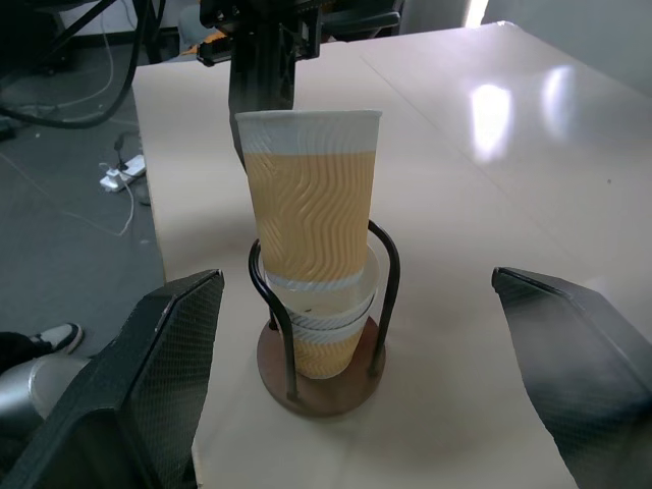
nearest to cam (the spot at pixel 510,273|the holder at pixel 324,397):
The spot at pixel 510,273
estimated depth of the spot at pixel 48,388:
405 mm
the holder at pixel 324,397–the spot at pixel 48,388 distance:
301 mm
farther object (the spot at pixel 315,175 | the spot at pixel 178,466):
The spot at pixel 315,175
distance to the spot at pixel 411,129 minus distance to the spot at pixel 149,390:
496 mm
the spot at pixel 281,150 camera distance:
161 mm
